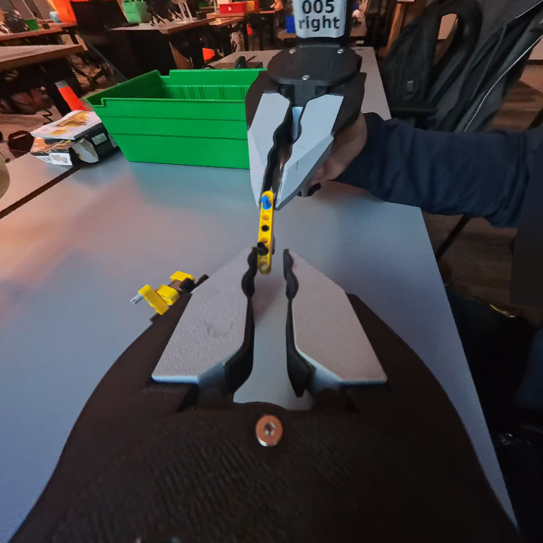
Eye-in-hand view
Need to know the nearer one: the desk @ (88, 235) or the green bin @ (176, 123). desk
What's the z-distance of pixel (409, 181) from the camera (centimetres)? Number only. 30
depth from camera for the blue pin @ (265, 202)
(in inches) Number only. 6
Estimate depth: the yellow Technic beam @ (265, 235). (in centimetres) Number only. 14
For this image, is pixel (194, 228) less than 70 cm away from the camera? yes
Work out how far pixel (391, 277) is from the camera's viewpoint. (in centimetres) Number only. 23
